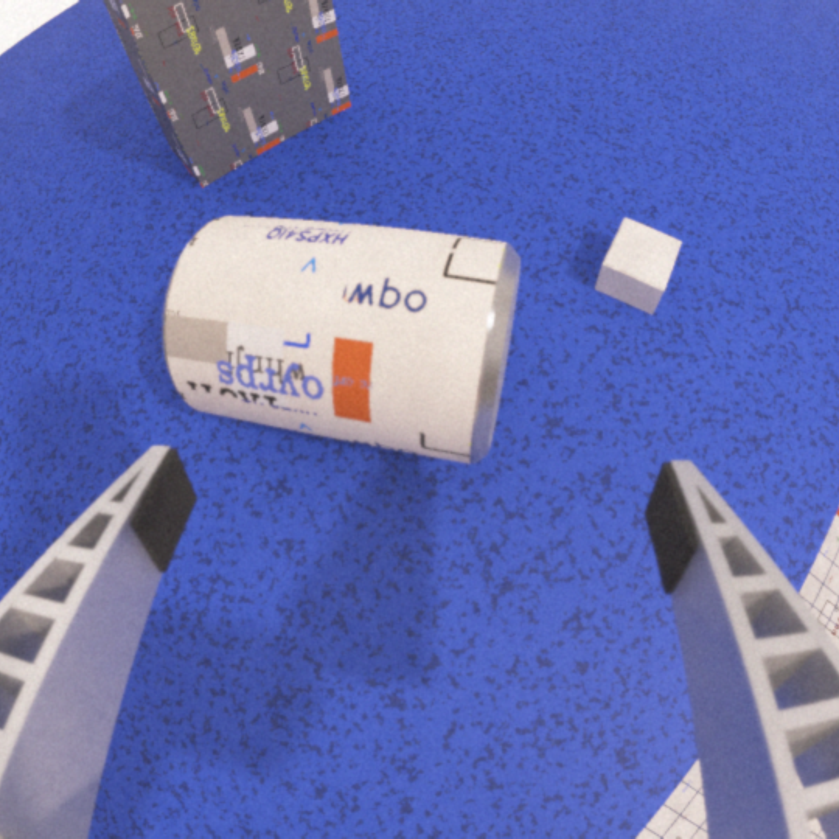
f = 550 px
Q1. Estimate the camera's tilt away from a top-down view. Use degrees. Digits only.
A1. 24

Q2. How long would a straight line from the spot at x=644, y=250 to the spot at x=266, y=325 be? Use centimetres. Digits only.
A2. 16.1

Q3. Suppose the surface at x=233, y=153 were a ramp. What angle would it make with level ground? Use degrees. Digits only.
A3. 90

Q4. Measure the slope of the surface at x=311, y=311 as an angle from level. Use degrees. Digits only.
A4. 24

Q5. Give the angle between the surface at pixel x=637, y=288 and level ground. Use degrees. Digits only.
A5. 89

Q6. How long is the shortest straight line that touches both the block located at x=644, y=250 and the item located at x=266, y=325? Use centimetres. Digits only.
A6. 4.8

